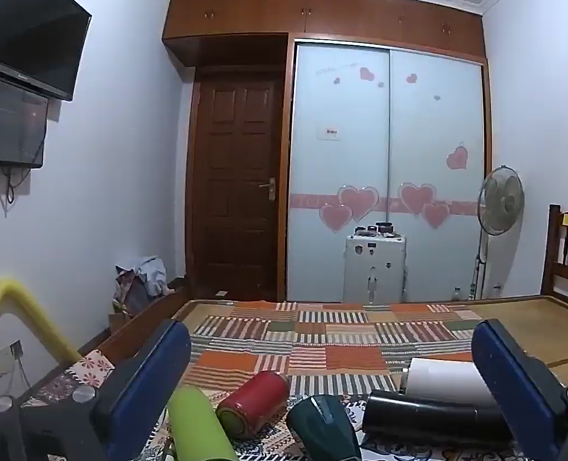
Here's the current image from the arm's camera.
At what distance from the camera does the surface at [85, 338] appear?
1.52 m
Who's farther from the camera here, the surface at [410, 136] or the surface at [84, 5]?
the surface at [410, 136]
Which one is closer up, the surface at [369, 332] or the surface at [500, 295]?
the surface at [369, 332]
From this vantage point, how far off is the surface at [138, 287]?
1.90 m
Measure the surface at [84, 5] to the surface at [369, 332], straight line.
2.01 m
